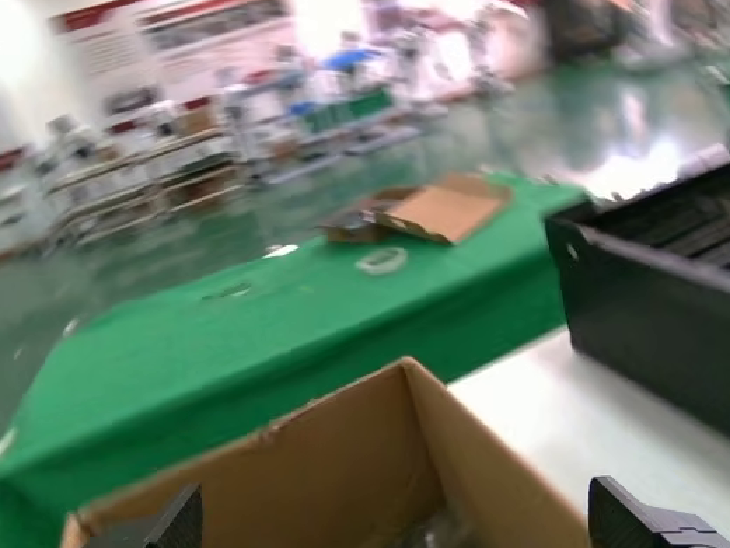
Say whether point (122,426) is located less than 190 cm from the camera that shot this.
Yes.

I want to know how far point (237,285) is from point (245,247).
Best guess: 337.3 cm.

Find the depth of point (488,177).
Estimated at 140.5 cm.

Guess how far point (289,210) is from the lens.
Its depth is about 525.6 cm.

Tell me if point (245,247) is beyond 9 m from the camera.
No.

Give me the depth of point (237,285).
Approximately 123.9 cm.

